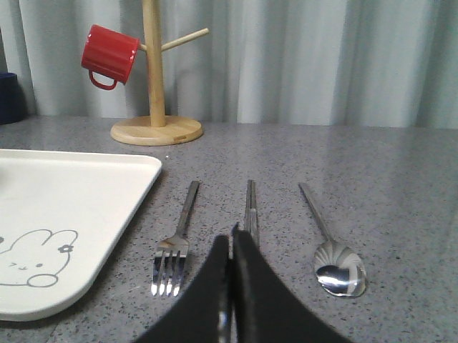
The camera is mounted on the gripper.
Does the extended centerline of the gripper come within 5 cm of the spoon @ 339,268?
No.
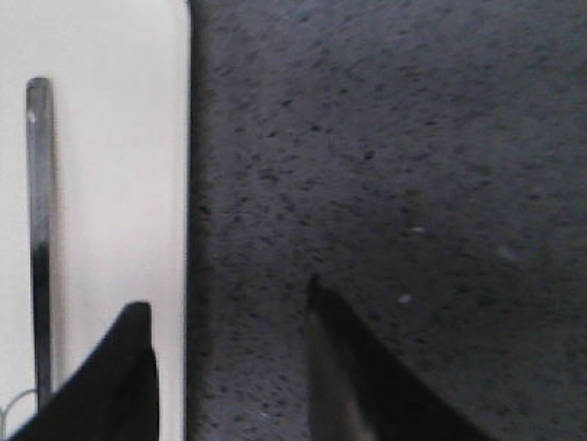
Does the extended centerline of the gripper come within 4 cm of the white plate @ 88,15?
No.
